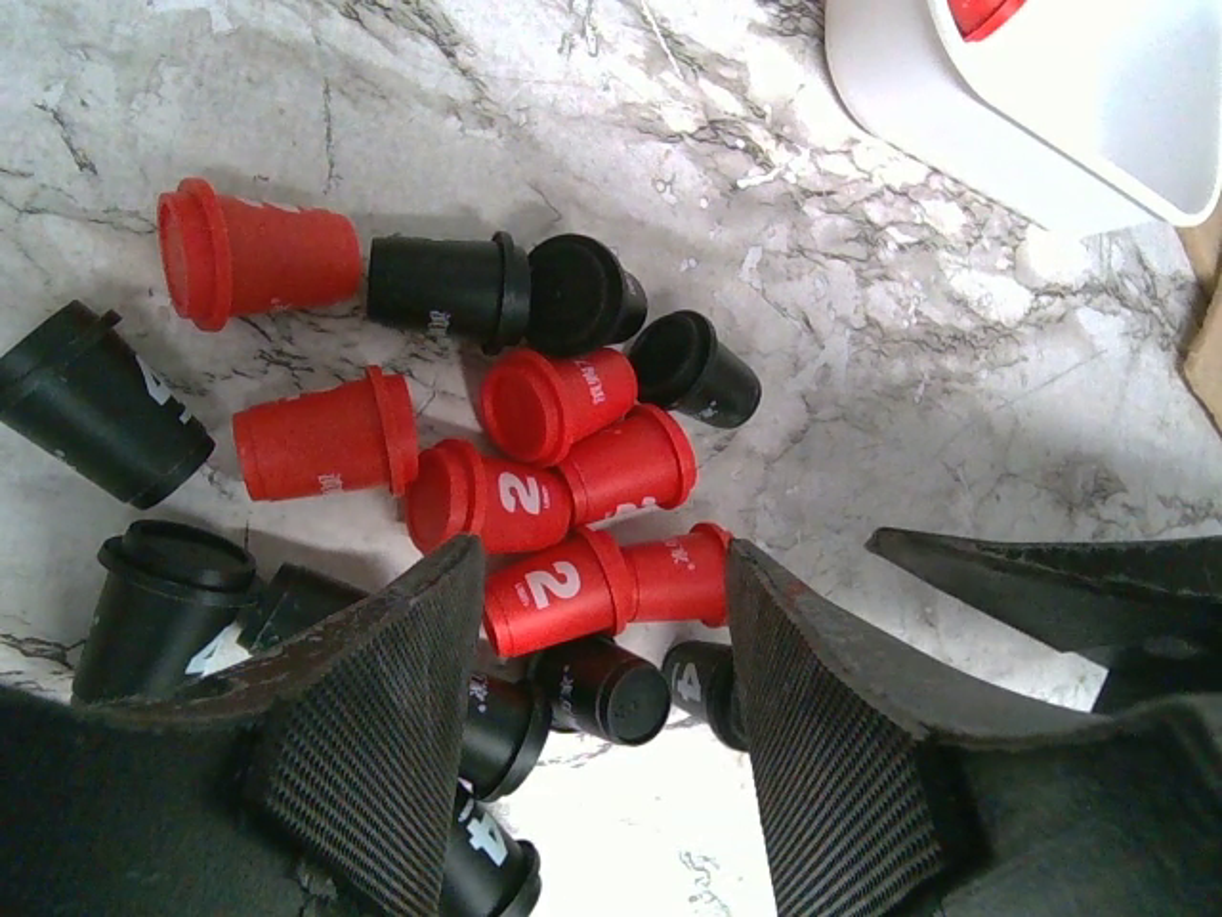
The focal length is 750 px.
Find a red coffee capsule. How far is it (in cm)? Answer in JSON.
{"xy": [541, 405], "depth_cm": 21.5}
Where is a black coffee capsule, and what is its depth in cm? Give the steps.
Location: (79, 392)
Opposite edges: (52, 453), (151, 370)
Size in the image = √((151 − 52)² + (453 − 370)²) = 129 px
Real size ≈ 2.7 cm
Depth = focal length × real size ÷ size in the image = 750 × 2.7 ÷ 129 = 15.7 cm
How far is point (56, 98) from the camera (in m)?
0.185
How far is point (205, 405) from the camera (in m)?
0.200
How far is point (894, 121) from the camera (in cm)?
32.1
